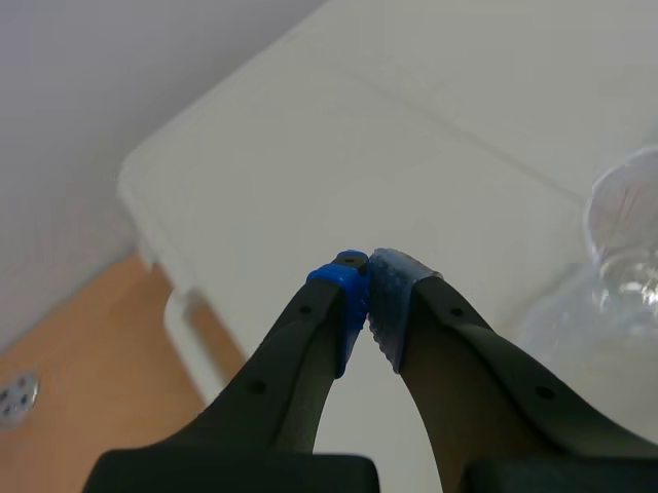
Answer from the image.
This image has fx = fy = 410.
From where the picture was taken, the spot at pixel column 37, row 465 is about 54.9cm away.
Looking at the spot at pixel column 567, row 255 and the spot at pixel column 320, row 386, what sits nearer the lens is the spot at pixel column 320, row 386.
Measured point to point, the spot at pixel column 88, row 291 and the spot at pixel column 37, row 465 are 26.3cm apart.
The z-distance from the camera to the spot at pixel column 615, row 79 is 33.5cm.
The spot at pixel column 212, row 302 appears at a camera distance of 33.8cm.
